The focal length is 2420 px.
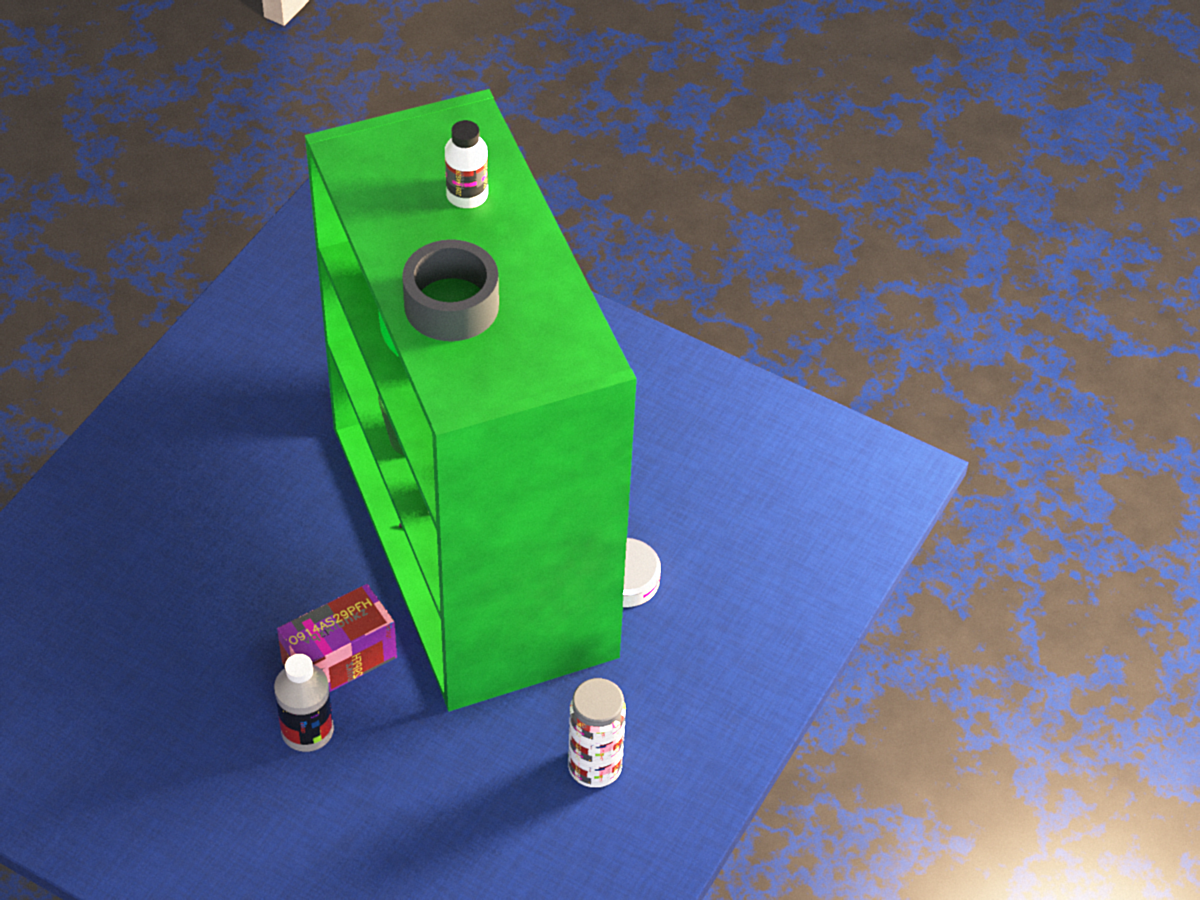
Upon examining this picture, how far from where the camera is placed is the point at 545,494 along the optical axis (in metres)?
2.601

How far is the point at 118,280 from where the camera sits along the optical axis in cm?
415.2

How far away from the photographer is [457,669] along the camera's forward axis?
2.806 m

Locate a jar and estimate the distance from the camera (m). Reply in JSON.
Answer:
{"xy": [596, 732], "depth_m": 2.709}

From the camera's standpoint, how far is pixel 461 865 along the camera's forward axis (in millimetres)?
2746

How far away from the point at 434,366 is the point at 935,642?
1.466 metres

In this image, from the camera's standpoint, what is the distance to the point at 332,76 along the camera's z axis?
4471 millimetres

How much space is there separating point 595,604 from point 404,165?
0.552m

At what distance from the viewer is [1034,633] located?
3757 mm

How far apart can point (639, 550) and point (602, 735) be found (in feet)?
1.084

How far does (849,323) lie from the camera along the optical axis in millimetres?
4136

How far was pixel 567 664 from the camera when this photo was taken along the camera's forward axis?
288.9cm

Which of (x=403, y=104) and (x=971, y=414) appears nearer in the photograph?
(x=971, y=414)

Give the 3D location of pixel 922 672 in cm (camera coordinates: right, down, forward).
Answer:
(49.3, 34.0, 370.8)

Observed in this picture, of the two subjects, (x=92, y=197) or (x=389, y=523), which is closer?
(x=389, y=523)

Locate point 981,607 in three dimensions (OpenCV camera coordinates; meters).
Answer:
(0.596, 0.246, 3.784)

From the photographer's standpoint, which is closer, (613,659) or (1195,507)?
(613,659)

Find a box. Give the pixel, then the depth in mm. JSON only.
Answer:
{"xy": [342, 636], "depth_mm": 2837}

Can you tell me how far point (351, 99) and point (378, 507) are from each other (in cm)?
158.4
